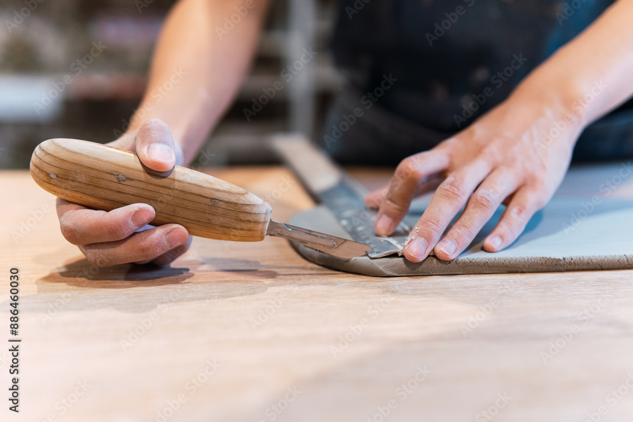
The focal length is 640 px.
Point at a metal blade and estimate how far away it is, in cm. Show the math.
Location: (319, 241)
Edges: (268, 227), (368, 251)
Size in pixels = √((368 - 268)² + (251 - 227)²) = 103 px
Real size ≈ 5.7 cm
Distance = focal length · real size / size in pixels = 640 · 5.7 / 103 = 35.4 cm
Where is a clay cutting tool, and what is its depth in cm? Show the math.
Location: (167, 194)
Edges: (33, 156), (369, 250)
Size in pixels = √((369 - 33)² + (250 - 156)²) = 349 px
Real size ≈ 18.1 cm
Distance = focal length · real size / size in pixels = 640 · 18.1 / 349 = 33.2 cm
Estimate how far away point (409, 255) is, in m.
0.36
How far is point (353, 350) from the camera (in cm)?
28.1
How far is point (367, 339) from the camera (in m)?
0.29
